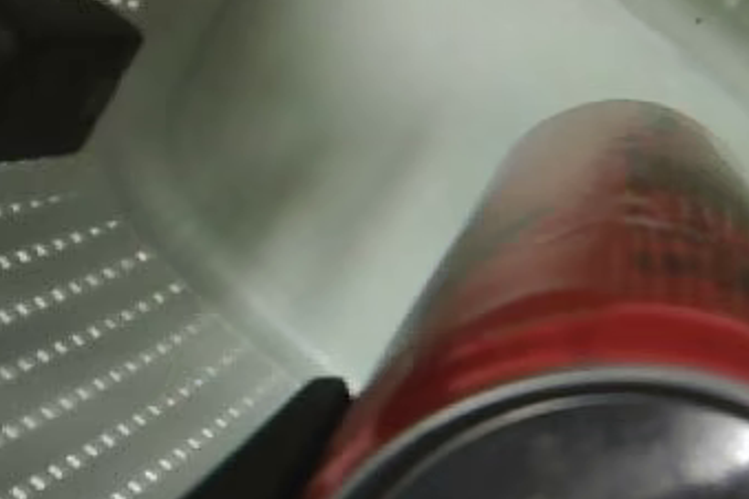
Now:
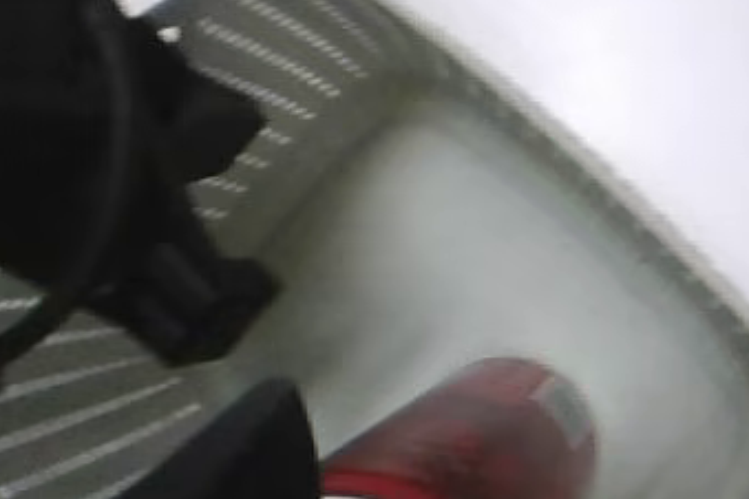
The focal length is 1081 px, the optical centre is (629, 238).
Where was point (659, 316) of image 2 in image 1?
[707, 104]
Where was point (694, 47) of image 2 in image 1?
out of view
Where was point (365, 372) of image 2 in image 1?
[343, 195]
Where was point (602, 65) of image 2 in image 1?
out of view
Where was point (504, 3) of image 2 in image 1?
out of view
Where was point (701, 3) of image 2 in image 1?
out of view
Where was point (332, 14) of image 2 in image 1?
out of view
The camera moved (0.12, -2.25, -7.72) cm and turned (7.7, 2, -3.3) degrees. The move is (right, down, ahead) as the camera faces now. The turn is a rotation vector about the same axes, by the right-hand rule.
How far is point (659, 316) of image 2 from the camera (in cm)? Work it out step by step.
Same point in image 1: (707, 104)
Lens distortion: small
Without the rotation = (707, 104) rotated by (-7.7, -2, 3.3) degrees = (672, 254)
Disparity in y = 254 - 316 = -62 px
Pixels from centre = 254 - 238 = 16 px
Depth = (focal length * move down - pixels from centre * move ahead) / disparity = (1081 * (-2.25) - 16 * (-7.72)) / (-62) = (-2432.25 - (-123.52)) / (-62) = -2308.73 / (-62) = 37.2 cm
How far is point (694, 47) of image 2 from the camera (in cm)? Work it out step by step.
Same point in image 1: out of view, so can't triangulate
Estimated depth ~ 37.1 cm
